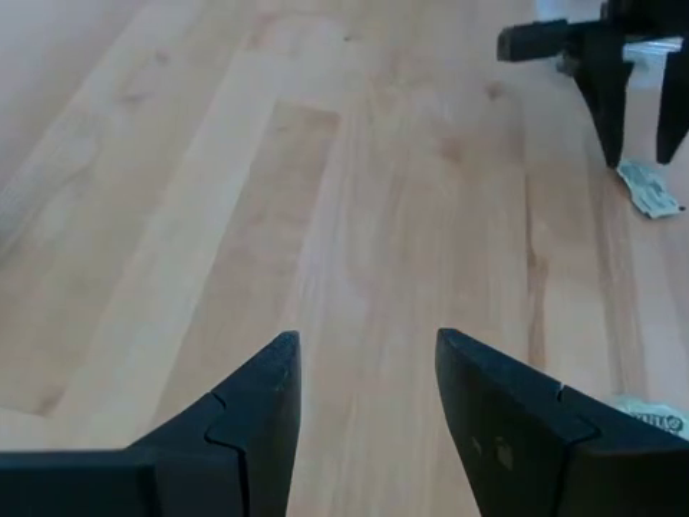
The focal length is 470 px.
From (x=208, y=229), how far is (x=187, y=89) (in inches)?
5.25

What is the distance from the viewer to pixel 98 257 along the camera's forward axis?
0.885ft

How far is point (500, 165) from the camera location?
1.166ft

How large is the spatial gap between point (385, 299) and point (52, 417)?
0.616ft

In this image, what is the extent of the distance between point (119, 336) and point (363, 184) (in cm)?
18.4

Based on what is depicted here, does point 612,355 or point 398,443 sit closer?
point 398,443

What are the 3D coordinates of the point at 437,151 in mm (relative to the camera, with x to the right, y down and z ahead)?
(69, -80, 355)

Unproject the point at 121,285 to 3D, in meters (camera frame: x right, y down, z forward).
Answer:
(-0.130, 0.015, 0.263)

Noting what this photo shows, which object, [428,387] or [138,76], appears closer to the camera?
[428,387]

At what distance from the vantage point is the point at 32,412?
22.1cm

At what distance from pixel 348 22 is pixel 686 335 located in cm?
36.3

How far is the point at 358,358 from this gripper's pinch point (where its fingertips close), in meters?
0.155

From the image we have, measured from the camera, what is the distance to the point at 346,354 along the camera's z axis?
0.261m

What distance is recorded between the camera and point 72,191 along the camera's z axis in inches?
11.48

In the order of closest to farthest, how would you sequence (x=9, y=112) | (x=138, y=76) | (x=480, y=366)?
(x=480, y=366)
(x=9, y=112)
(x=138, y=76)

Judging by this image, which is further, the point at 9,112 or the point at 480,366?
the point at 9,112

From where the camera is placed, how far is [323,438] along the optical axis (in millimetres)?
235

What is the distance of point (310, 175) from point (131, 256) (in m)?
0.130

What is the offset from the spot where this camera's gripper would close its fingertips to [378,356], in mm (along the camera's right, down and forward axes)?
(14, 35, 153)

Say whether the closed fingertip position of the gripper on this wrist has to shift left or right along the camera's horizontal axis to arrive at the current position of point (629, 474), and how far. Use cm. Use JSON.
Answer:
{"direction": "right", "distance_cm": 2.5}

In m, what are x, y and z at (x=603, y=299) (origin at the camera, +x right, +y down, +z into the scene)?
(0.166, 0.026, 0.304)

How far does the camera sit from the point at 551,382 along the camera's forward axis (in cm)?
7.8

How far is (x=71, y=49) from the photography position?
36.1 cm

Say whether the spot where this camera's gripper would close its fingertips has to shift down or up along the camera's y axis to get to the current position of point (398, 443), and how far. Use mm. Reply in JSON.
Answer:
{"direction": "down", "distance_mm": 75}

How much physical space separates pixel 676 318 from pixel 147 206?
0.347m

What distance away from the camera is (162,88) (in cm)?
35.2

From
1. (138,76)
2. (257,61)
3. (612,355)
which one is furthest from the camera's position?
(257,61)
